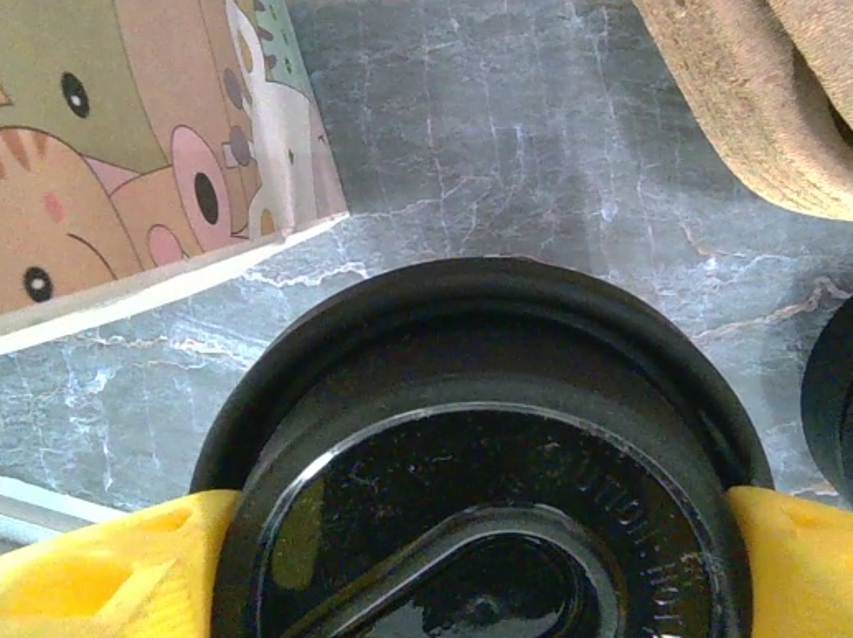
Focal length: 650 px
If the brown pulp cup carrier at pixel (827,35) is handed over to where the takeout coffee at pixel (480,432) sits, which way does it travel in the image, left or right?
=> left
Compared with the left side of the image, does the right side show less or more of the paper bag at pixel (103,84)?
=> less
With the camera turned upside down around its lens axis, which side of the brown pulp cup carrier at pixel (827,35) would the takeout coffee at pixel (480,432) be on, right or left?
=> right
